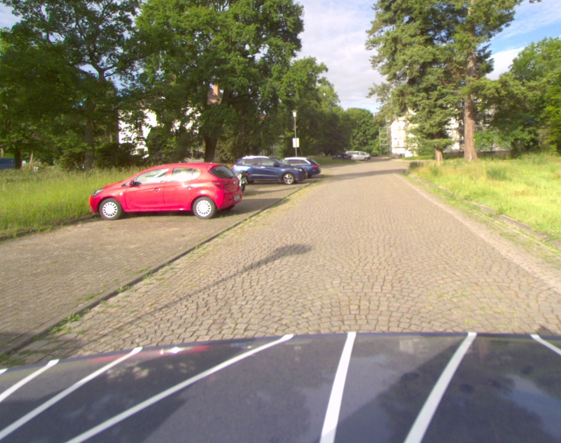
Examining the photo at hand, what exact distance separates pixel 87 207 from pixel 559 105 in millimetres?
43242

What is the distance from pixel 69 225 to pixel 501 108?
2735 centimetres

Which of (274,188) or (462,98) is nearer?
(274,188)

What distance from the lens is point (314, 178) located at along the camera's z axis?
83.6ft

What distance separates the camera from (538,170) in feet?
53.8

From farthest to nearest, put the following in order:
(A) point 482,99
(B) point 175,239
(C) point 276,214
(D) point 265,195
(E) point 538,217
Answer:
(A) point 482,99
(D) point 265,195
(C) point 276,214
(B) point 175,239
(E) point 538,217

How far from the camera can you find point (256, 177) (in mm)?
20114

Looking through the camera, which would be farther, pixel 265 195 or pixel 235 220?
pixel 265 195

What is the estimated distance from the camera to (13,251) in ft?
28.1

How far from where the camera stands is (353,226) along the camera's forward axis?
8.04 metres

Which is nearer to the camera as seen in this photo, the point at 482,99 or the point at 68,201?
the point at 68,201

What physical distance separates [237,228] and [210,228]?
27.8 inches

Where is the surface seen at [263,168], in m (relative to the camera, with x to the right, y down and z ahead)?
(-0.78, -2.93, 19.91)

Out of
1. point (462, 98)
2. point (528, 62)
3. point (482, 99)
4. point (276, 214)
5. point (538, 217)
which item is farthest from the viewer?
point (528, 62)

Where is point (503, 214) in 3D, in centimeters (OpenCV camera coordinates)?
(518, -9, 753)

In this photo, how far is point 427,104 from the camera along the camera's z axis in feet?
87.5

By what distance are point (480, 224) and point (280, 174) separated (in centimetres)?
1313

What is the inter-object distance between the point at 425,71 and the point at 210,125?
21.9 m

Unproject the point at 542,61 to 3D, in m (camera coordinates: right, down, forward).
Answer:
(35.70, -21.32, 39.85)

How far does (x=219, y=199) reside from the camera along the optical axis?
9.89m

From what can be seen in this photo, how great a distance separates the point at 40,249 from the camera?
27.9 ft

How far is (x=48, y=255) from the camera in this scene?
25.9ft

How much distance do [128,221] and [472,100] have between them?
1055 inches
